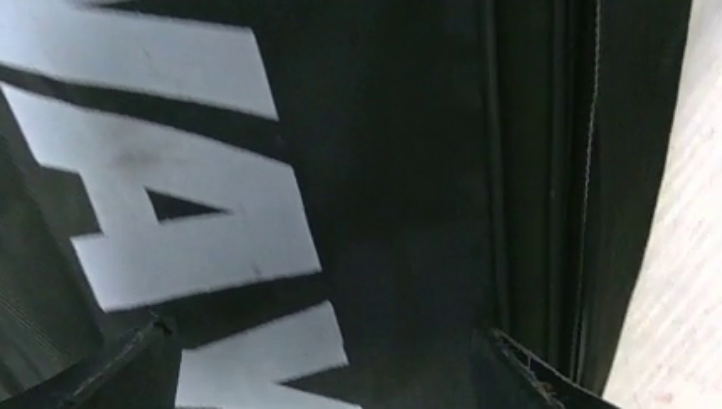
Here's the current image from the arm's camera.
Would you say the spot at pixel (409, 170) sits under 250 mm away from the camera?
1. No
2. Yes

2

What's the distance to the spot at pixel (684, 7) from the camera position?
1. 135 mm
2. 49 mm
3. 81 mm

1

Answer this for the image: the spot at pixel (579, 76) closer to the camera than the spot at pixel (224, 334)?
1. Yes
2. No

1

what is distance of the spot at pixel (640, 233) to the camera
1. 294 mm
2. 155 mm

2

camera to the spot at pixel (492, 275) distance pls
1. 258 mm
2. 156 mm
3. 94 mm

2

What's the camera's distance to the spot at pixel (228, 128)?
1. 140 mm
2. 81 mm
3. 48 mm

1

